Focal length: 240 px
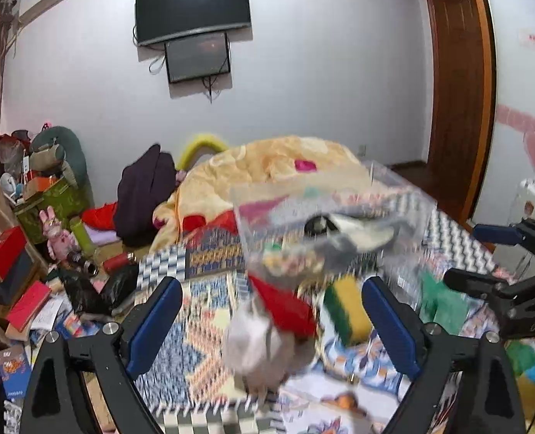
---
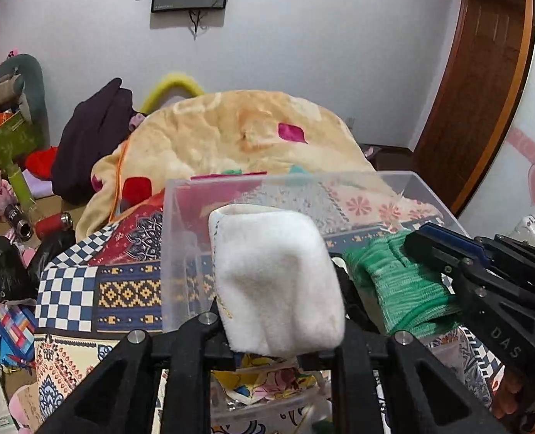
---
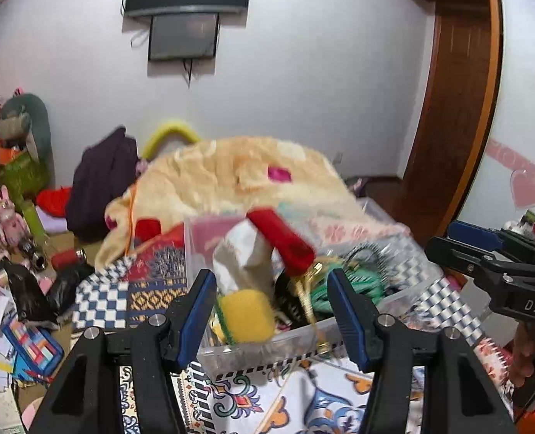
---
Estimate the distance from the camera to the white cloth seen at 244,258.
The white cloth seen at 244,258 sits about 7.5 in away.
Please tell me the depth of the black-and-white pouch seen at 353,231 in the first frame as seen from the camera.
Approximately 9.3 in.
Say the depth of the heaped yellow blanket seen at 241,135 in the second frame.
24.0 in or so.
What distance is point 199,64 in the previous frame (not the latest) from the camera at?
Depth: 43.6 in.
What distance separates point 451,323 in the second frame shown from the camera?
About 3.8 in from the camera.
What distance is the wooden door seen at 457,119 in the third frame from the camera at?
54.6 in or so.
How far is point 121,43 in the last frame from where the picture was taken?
The camera is 35.2 in from point 121,43 in the last frame.
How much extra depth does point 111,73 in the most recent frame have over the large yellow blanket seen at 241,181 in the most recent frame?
Close to 10.6 in.
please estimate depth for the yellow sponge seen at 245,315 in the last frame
Maybe 5.7 in.
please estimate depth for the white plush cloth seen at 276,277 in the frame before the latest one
It's about 3.0 in away.
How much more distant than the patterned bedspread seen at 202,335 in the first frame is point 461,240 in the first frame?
Roughly 2.1 in.
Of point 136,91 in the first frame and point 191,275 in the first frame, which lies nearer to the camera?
Point 191,275 in the first frame is the nearer one.
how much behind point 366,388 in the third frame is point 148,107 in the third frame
The gap is 40.3 in.
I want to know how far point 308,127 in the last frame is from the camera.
Around 64.1 in.
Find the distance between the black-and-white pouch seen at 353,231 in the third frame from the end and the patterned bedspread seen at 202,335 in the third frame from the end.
7.8 in
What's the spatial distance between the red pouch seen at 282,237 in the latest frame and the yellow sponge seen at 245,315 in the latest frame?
2.4 in
